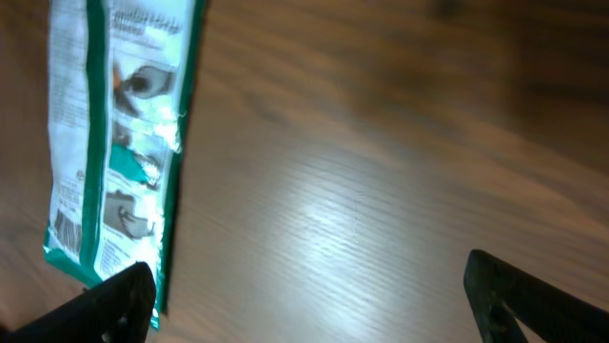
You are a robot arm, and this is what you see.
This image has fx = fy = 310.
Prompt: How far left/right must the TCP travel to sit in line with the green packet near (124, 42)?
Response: left: 4.5 inches

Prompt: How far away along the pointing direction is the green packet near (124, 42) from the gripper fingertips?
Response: approx. 5.4 inches

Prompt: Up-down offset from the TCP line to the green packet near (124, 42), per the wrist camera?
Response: up: 2.5 inches

